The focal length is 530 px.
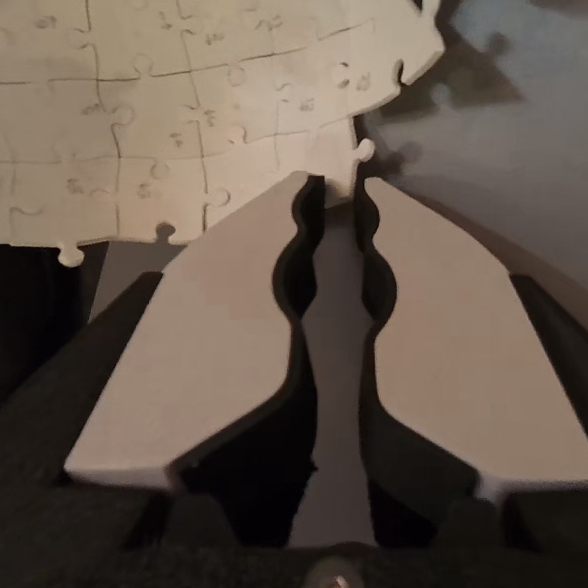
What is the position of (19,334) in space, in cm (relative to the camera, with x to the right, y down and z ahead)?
(-15.1, 1.9, 31.7)

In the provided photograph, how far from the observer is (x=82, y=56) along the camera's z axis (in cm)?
13.9

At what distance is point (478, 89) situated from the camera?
119mm

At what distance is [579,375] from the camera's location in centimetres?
7.4

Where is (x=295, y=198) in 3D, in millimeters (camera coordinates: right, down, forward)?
(1, -21, 112)

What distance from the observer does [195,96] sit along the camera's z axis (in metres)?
0.15

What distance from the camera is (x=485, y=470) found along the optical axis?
65mm

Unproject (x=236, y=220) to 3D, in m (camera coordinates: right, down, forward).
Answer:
(-0.011, -0.016, 0.108)

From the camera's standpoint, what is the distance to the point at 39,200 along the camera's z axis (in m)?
0.14

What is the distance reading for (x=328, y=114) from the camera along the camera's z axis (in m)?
0.14

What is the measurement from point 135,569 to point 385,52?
11.2 cm

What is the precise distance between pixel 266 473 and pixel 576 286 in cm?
8.1

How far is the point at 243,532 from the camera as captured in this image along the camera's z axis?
0.19 m

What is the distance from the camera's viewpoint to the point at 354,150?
0.443ft
